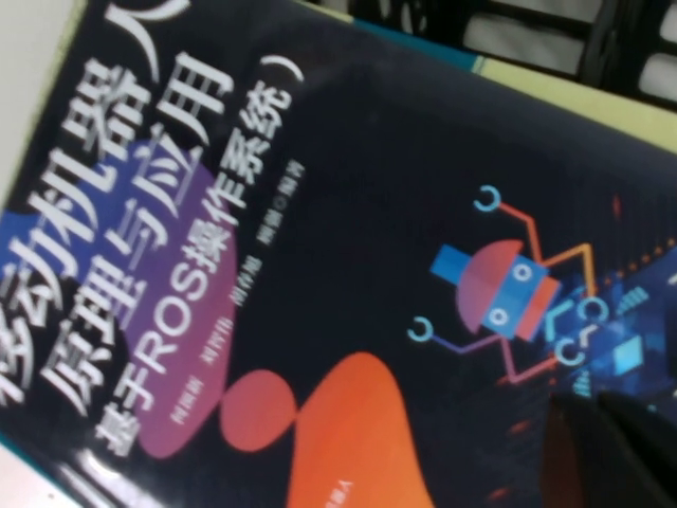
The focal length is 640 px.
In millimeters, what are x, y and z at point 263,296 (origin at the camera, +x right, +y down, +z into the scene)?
(-22, 9, 196)

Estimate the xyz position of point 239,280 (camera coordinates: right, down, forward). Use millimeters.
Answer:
(-30, 4, 200)

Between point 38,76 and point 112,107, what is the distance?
0.213 m

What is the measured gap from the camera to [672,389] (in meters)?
0.151

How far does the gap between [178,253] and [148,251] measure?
0.47 inches

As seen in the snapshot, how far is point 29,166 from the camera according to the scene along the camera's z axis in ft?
0.775

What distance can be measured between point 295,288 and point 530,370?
70mm

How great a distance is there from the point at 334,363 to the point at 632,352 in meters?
0.078

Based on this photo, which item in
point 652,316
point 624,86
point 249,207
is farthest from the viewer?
point 624,86

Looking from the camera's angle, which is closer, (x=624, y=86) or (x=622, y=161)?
(x=622, y=161)

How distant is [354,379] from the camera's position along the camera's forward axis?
182 mm

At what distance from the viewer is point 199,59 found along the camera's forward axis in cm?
20.8

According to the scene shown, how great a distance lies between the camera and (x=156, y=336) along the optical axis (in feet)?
0.694

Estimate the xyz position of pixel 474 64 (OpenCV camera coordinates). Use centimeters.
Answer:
(3.8, -5.6, 17.8)

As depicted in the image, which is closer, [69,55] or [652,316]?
[652,316]

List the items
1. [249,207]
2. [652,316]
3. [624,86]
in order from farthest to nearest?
[624,86] > [249,207] > [652,316]

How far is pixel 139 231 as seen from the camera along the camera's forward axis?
0.216 metres

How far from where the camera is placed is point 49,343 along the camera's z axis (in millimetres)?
229

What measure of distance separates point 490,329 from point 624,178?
0.163 feet

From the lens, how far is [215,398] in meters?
0.200

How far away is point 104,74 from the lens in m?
0.222

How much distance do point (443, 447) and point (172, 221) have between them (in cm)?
11.1

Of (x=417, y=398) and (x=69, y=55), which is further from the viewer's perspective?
(x=69, y=55)
